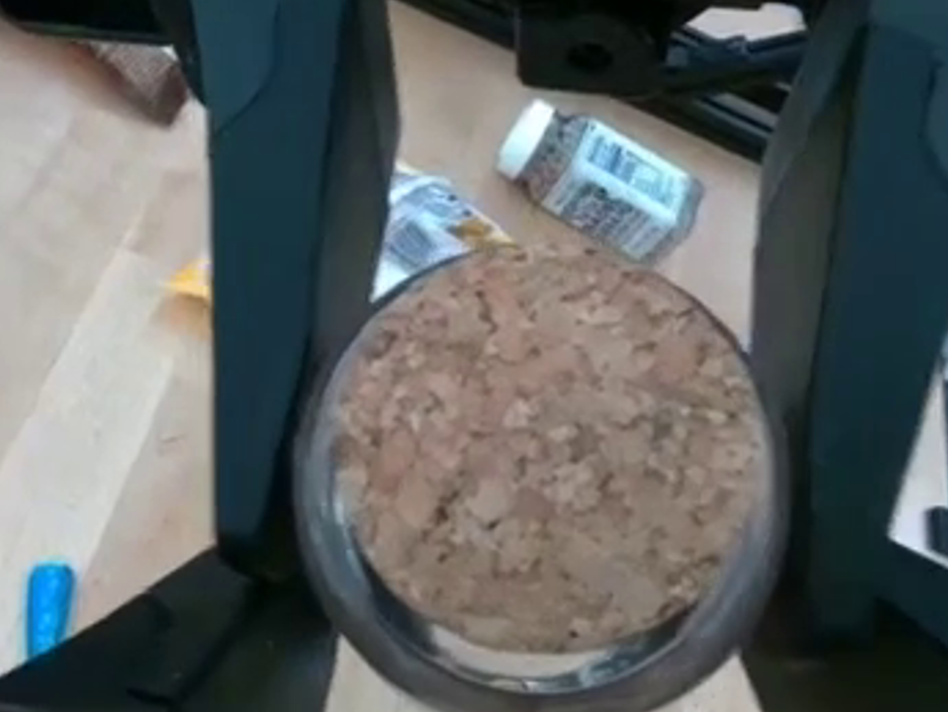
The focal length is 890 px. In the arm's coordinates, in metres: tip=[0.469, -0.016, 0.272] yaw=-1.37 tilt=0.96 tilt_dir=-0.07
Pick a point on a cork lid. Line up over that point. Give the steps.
Cork lid: pixel (553, 454)
Where the gripper would land: (523, 505)
Error right in the image ≈ -0.018 m, ignoring height (the point only appears right of the landing spot because of the viewpoint)
Error up in the image ≈ -0.016 m, ignoring height (the point only appears above the landing spot because of the viewpoint)
Image right, in the arm's axes = (cos(yaw), sin(yaw)) = (cos(-1.37), sin(-1.37)) = (0.199, -0.980)
Image up, in the arm's axes = (-sin(yaw), cos(yaw)) = (0.980, 0.199)
Move = error right * image right + error up * image up = -0.018 * (0.199, -0.980) + (-0.016) * (0.980, 0.199) = (-0.019, 0.014) m
Goal = tip + move = (0.469, -0.016) + (-0.019, 0.014) = (0.450, -0.002) m
Distance to move = sqrt((-0.019)^2 + 0.014^2) = 0.024 m
Lined up before the move (within 0.02 m)? 0.024 >= 0.02, so no
